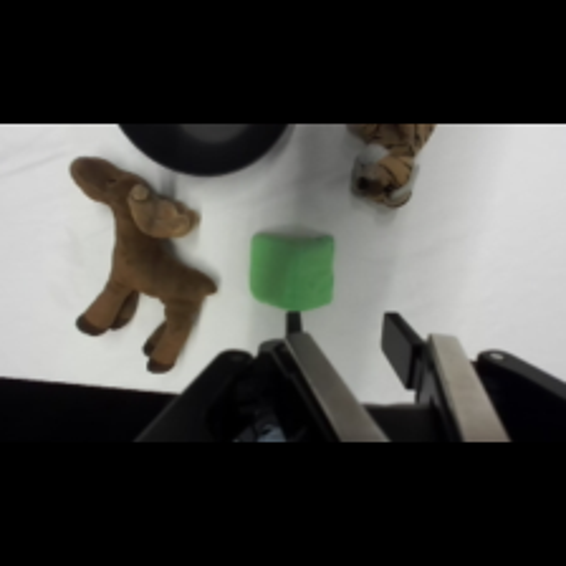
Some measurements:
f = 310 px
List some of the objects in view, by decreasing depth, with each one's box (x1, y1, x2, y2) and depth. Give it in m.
1. green block: [250, 235, 336, 311]; 0.335 m
2. black bowl: [119, 124, 288, 177]; 0.320 m
3. brown moose plush toy: [71, 159, 217, 374]; 0.316 m
4. brown tiger plush toy: [349, 124, 437, 207]; 0.303 m

